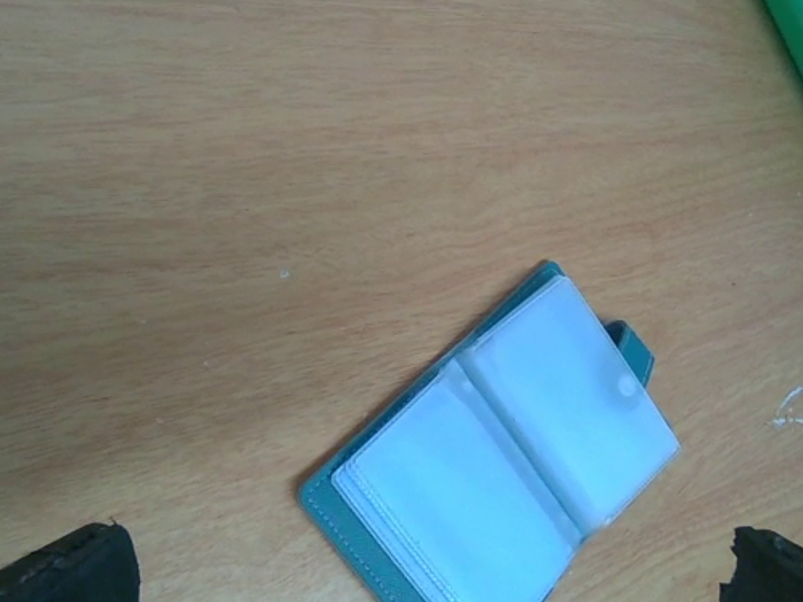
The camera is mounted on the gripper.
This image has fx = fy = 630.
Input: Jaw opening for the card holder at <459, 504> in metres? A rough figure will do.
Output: roughly 0.10 m
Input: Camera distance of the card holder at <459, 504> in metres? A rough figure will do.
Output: Estimated at 0.24 m.
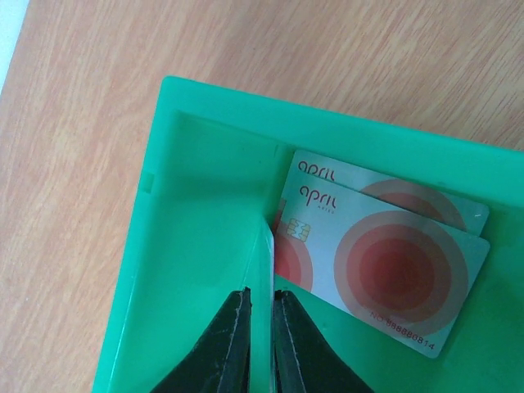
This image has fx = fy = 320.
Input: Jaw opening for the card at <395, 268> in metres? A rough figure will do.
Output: roughly 0.05 m
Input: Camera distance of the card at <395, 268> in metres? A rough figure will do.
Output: Estimated at 0.14 m.
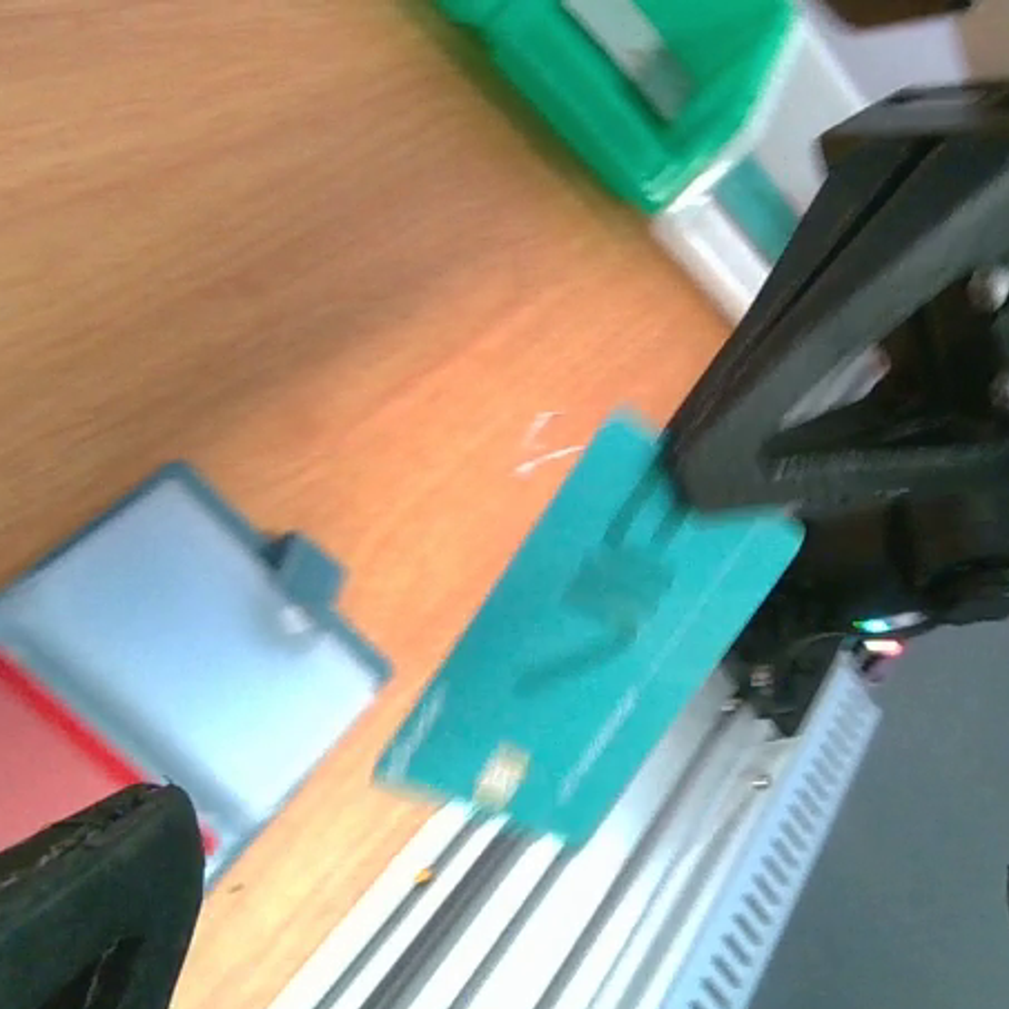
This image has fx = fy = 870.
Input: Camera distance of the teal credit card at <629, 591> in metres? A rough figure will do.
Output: Estimated at 0.17 m.
